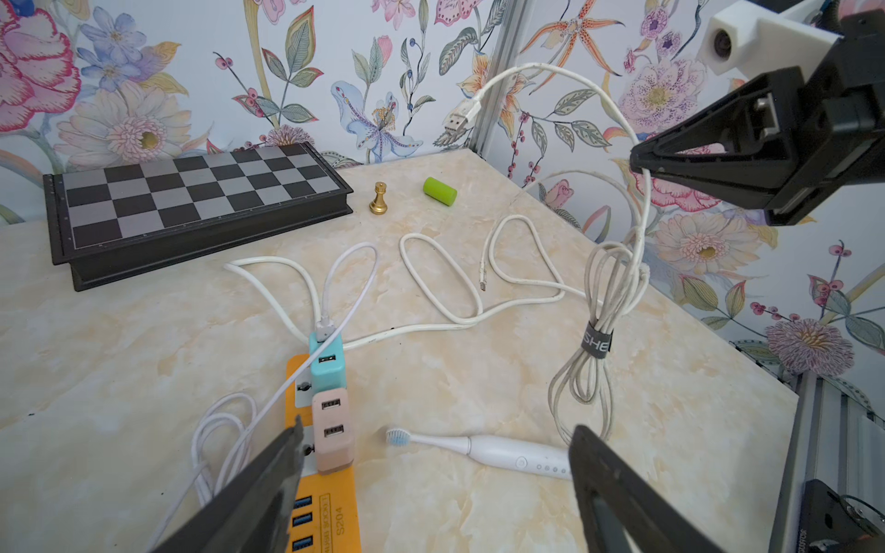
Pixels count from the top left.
Input: Which direction along each gripper axis, and how far, to get the fingertips on the orange power strip at (331, 517), in inches? Format: JSON Use signs: + is right and down and forward.
Output: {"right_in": -2.9, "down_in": 5.9, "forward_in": 2.2}
